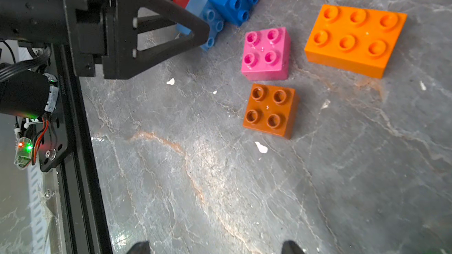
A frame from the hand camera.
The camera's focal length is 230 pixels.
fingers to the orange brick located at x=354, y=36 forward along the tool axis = 0.089 metres.
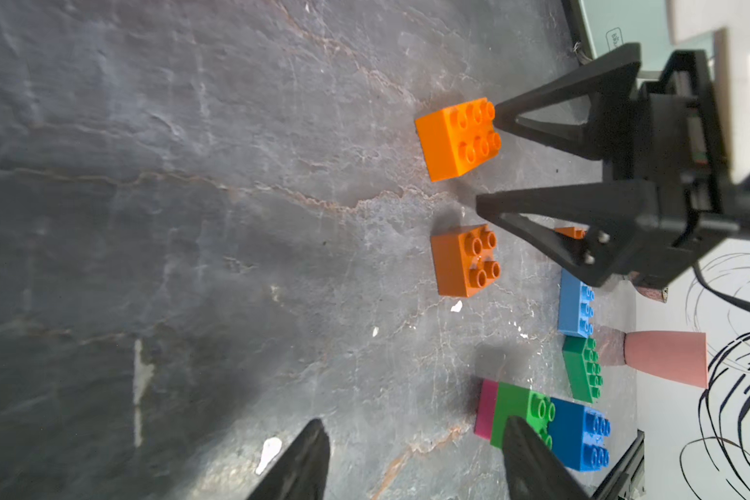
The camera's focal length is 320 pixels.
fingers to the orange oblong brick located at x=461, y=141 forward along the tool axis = 0.110 metres.
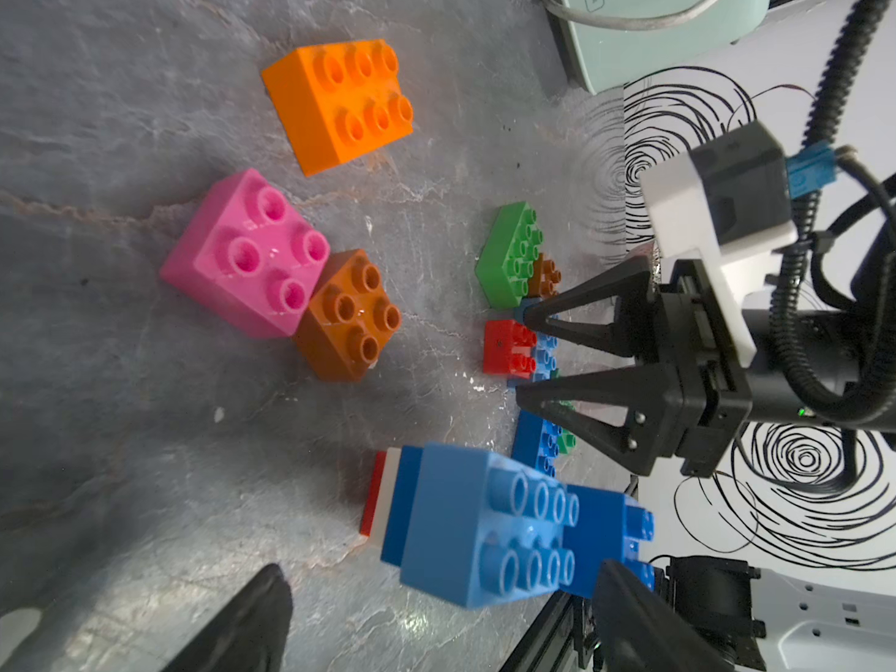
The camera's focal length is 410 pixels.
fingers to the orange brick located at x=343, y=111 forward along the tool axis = 0.093 metres.
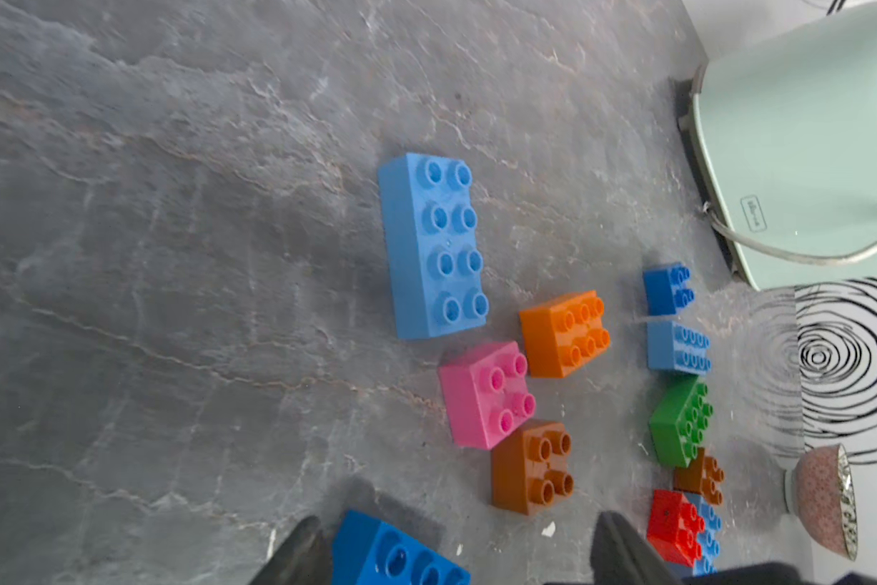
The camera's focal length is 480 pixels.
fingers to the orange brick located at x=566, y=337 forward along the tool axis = 0.132 metres.
